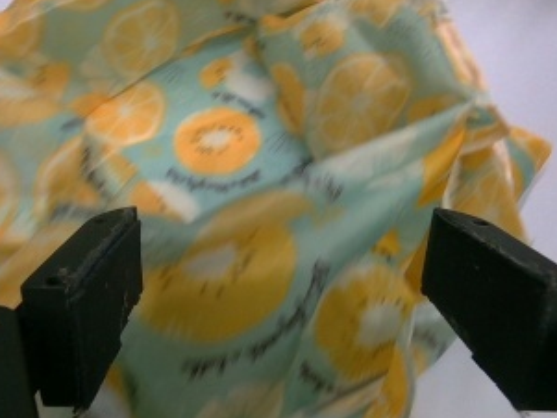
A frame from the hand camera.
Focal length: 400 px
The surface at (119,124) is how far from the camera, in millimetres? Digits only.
222
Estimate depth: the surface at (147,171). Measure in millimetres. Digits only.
209
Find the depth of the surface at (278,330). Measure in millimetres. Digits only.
116
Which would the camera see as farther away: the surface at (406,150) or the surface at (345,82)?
surface at (345,82)
